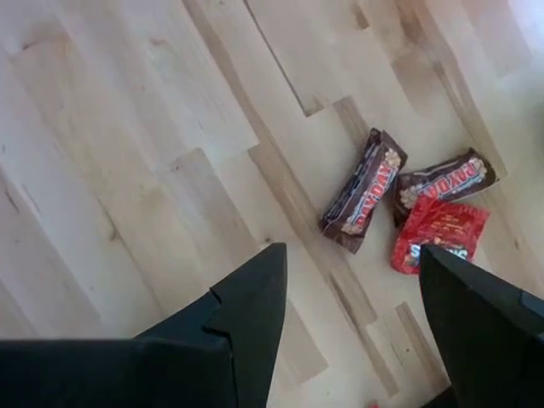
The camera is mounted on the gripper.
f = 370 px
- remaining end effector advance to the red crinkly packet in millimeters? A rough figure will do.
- 199 mm more.
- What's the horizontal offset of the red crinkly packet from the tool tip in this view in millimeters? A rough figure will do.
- It's 91 mm right.
